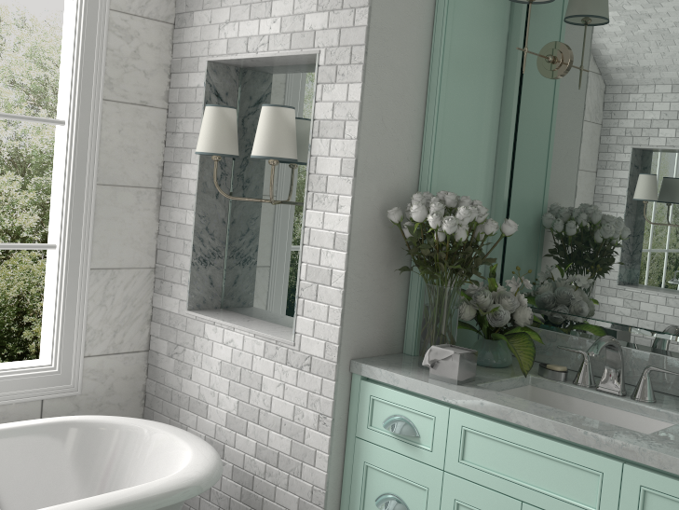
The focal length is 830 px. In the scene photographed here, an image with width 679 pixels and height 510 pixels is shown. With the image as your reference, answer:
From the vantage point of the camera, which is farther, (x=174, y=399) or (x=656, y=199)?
(x=174, y=399)

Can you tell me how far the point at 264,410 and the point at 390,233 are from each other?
0.86 metres

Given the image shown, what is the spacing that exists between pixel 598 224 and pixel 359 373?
1.07 m

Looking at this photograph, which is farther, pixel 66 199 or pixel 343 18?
pixel 66 199

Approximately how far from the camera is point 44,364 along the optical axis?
3.51 m

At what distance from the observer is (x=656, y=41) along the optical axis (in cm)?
296

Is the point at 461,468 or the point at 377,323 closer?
the point at 461,468

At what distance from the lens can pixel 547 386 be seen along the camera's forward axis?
3.01 m

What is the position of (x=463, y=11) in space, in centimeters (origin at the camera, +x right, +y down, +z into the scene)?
(48, -94, 315)

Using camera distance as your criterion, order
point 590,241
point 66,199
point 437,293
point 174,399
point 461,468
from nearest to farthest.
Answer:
point 461,468 → point 437,293 → point 590,241 → point 66,199 → point 174,399

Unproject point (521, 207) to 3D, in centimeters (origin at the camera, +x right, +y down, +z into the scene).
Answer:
(74, -19, 336)

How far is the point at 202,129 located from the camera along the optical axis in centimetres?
337

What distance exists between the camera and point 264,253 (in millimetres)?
3543

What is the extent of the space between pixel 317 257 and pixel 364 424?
2.05 feet

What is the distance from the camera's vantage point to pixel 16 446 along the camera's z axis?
3129mm

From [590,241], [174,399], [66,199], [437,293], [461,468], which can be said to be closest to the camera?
[461,468]

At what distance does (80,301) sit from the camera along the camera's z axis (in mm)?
3557

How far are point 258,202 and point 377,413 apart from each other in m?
1.11

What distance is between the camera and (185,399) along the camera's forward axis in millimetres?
3633

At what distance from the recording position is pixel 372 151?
2.97 meters

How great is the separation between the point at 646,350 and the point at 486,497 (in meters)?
0.85

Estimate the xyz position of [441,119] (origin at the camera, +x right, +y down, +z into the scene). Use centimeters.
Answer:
(39, -52, 314)

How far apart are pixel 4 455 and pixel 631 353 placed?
2344 millimetres
